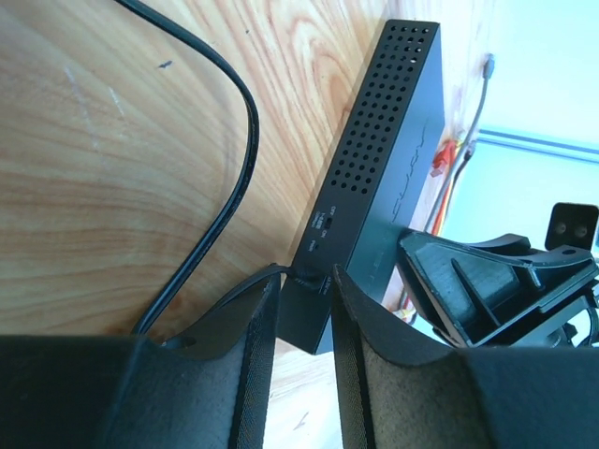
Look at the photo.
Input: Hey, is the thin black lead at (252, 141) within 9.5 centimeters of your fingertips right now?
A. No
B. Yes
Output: B
